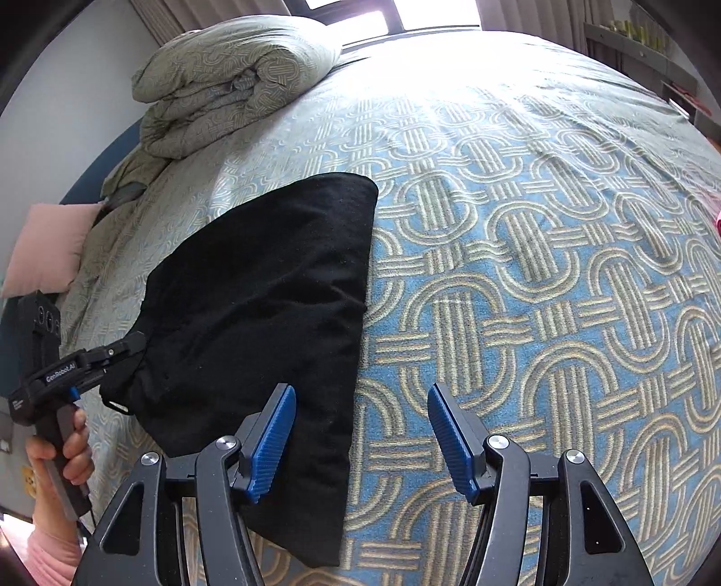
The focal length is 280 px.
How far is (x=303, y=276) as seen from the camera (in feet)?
0.551

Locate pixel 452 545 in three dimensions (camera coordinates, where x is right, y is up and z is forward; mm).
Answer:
(47, -119, 101)

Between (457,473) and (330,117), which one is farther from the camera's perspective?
(330,117)

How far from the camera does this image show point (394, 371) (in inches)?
6.32

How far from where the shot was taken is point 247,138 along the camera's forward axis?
0.500 metres

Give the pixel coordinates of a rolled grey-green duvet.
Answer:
(233, 86)

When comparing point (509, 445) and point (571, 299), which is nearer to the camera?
point (509, 445)

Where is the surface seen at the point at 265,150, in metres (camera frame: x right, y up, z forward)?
(-0.171, 0.292, 0.411)

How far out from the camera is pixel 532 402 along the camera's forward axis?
12.4 centimetres

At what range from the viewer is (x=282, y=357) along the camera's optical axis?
0.151 meters

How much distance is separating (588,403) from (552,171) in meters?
0.203

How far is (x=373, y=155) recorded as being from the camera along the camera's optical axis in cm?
27.6

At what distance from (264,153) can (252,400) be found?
0.436 meters

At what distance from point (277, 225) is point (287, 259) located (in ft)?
0.127

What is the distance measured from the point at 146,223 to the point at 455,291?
0.702m

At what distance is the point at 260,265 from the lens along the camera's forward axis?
0.644ft

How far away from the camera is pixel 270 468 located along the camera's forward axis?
0.080 meters

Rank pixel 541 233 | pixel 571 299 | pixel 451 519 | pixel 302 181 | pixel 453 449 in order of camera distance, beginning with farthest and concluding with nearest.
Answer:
pixel 302 181 > pixel 541 233 > pixel 571 299 > pixel 451 519 > pixel 453 449
